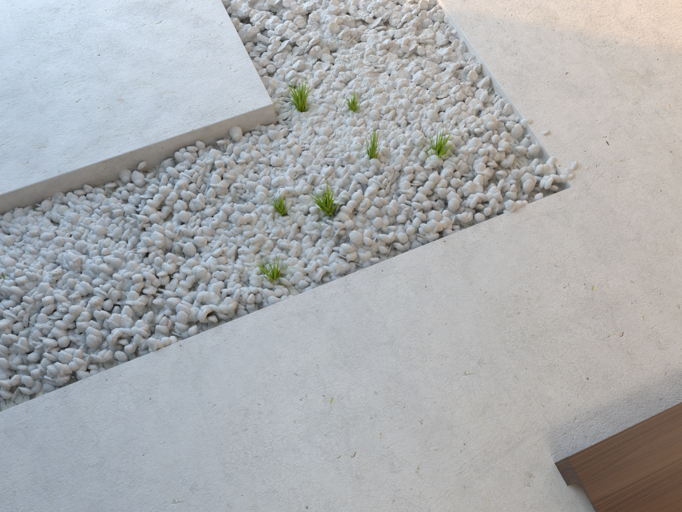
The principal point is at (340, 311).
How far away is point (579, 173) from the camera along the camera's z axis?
2063mm

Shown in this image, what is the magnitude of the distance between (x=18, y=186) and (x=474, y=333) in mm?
1570

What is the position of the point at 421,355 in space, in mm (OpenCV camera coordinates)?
(247, 132, 1797)

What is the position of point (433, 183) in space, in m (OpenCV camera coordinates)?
(0.32, -0.44, 2.03)

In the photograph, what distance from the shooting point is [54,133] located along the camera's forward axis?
2.05m

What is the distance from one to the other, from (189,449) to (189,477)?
0.08 m

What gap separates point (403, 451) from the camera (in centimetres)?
168

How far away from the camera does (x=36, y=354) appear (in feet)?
5.90

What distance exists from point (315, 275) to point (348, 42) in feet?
3.36

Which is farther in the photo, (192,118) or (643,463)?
(192,118)

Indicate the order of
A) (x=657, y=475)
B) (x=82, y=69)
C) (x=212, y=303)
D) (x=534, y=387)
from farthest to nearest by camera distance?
(x=82, y=69) > (x=212, y=303) > (x=534, y=387) > (x=657, y=475)

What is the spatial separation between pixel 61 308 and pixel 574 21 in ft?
7.23

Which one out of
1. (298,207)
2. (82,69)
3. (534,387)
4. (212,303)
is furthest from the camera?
(82,69)

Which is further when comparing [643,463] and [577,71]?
[577,71]

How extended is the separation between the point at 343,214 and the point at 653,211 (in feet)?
3.47

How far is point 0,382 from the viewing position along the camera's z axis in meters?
1.74

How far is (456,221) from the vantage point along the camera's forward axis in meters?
2.04

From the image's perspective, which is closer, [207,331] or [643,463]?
[643,463]

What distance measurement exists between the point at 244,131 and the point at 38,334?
100cm

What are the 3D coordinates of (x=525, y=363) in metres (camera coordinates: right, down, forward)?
(0.56, 0.16, 1.79)

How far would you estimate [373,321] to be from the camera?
184 cm

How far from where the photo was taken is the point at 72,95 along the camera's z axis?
2.12 m

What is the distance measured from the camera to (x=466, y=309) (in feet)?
6.10
